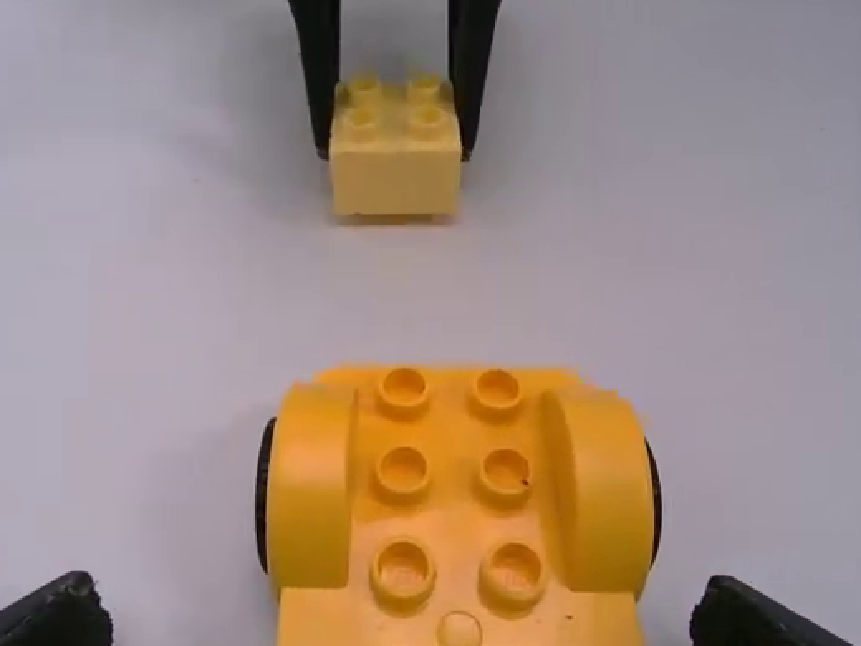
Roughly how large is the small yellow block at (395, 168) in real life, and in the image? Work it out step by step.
True size ≈ 3.6 cm
Opposite edges: (395, 85), (395, 216)
Size in the image = 216 - 85 = 131 px
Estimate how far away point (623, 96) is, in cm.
21.9
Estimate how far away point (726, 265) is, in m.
0.168
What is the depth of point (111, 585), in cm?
11.5
